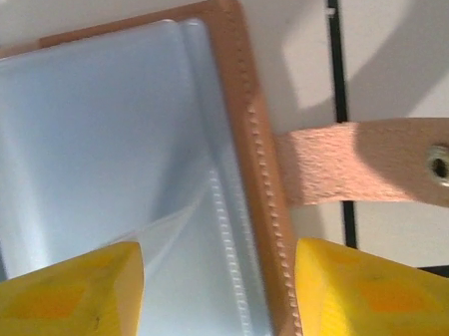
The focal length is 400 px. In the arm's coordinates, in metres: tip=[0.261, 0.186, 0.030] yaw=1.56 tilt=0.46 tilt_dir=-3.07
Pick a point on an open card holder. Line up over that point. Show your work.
Open card holder: pixel (90, 153)
Where the gripper would land: (219, 241)
Gap right in the picture ≈ -0.035 m
Gap up in the picture ≈ 0.026 m
Picture right, in the arm's axes = (cos(yaw), sin(yaw)) = (cos(1.56), sin(1.56)) = (0.011, 1.000)
Picture up, in the arm's axes = (-sin(yaw), cos(yaw)) = (-1.000, 0.011)
Move = gap right × picture right + gap up × picture up = -0.035 × (0.011, 1.000) + 0.026 × (-1.000, 0.011) = (-0.026, -0.035) m
New position = tip + move = (0.261, 0.186) + (-0.026, -0.035) = (0.235, 0.151) m
Distance to move = √((-0.026)² + (-0.035)²) = 0.044 m
Lined up before the move (within 0.02 m)? 0.044 ≥ 0.02, so no
